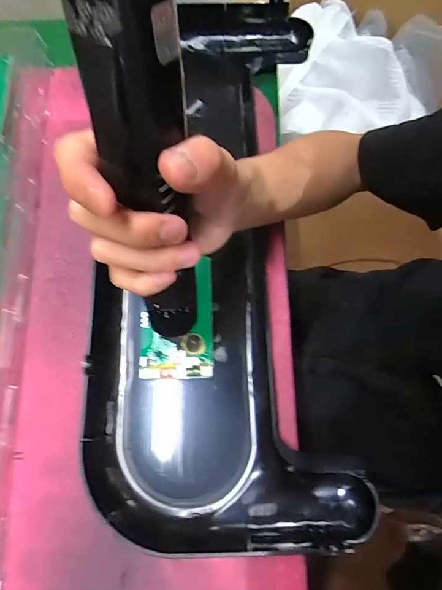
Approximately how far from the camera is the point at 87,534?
11.50 inches

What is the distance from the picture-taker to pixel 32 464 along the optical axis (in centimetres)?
30.3

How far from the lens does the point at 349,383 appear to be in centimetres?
47.8

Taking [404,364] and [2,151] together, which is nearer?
[2,151]

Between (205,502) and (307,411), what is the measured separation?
24.0cm

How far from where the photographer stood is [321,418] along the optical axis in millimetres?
488

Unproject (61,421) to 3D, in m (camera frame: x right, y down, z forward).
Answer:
(-0.133, 0.105, 0.314)

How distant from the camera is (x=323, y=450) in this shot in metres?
0.484

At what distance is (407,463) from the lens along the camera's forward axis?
456mm

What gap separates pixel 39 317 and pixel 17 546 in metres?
0.176

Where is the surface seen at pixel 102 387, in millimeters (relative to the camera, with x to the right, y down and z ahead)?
(-99, 77, 315)

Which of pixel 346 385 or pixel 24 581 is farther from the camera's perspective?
pixel 346 385

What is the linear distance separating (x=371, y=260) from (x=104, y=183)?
2.306ft

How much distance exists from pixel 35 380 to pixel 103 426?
74mm

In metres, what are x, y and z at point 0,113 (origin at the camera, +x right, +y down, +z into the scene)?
(-0.216, -0.177, 0.364)

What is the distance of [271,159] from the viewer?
28.1 cm

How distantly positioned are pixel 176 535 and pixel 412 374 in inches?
13.18

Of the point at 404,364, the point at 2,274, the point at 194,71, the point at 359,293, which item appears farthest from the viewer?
the point at 359,293

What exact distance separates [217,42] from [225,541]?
0.470 meters

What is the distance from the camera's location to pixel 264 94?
15.96 inches

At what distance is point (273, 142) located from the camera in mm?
395

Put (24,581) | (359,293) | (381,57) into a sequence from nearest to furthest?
(24,581)
(359,293)
(381,57)

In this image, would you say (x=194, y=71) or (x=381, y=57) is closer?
(x=194, y=71)
